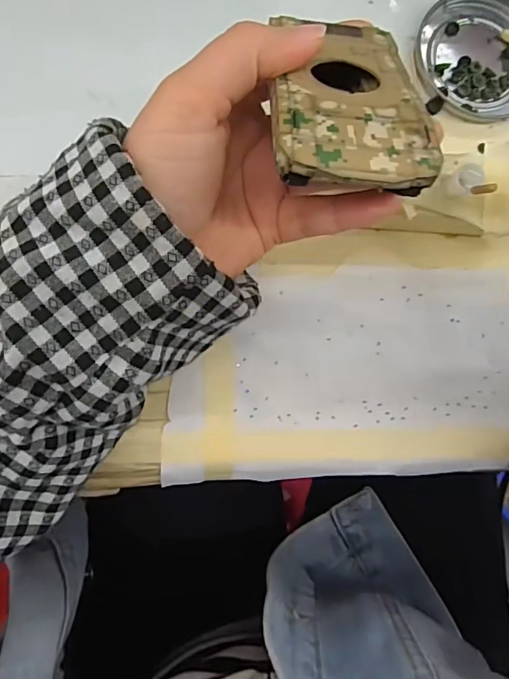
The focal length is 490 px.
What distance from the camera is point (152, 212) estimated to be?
141 mm

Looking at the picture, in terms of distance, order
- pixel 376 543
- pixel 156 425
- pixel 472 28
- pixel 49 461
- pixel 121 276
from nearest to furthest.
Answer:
pixel 121 276 → pixel 49 461 → pixel 156 425 → pixel 472 28 → pixel 376 543

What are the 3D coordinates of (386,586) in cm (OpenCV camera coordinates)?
(10.8, 19.9, 43.3)

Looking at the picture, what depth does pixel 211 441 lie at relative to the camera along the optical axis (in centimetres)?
25.6

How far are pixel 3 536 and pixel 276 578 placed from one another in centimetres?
19.4

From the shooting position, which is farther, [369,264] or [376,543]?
[376,543]

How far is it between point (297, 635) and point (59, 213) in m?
0.252

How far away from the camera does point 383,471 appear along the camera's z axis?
266 mm

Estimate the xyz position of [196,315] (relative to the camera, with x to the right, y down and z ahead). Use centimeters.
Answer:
(-2.0, -0.8, 16.5)

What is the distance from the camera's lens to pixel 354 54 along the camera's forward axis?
0.174 m

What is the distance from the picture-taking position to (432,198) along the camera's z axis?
0.779ft

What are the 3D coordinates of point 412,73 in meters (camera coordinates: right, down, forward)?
(0.092, -0.155, 0.272)

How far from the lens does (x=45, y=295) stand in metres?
0.150

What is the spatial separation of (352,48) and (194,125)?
0.078m

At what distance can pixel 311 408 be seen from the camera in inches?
10.34

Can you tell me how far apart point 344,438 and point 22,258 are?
0.596ft

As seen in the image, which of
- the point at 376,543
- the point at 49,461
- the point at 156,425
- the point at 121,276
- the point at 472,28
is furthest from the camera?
the point at 376,543

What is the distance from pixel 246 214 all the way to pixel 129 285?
70mm

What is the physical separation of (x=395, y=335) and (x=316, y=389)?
5.2 centimetres

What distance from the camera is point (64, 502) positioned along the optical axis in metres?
0.217

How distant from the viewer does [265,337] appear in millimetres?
261

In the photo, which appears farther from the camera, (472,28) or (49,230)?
(472,28)

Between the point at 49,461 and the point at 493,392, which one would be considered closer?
the point at 49,461
